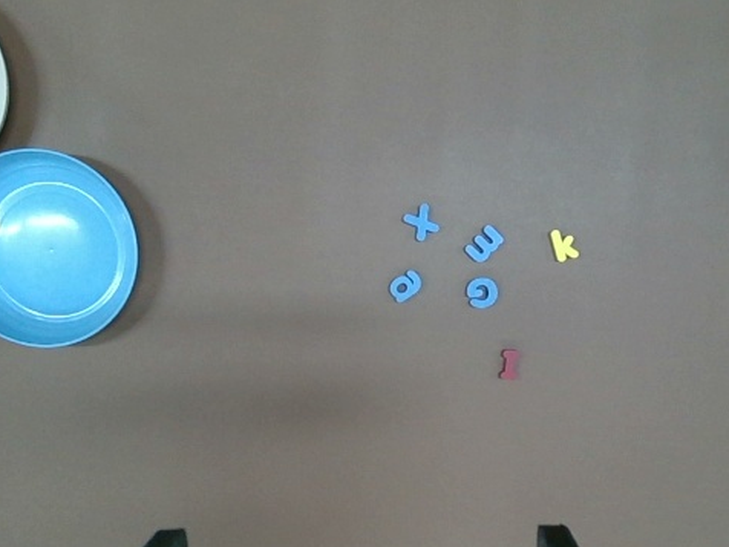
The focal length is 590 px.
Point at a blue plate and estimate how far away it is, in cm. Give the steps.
Location: (37, 232)
Endpoints: (39, 149), (39, 345)
Span in the image = 345 - 149 = 196 px
Actual span ~ 19.7 cm
Depth = focal length * actual span / span in the image = 590 * 19.7 / 196 = 59.3 cm
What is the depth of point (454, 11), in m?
0.588
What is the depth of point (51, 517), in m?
0.652
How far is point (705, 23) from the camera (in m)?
0.590
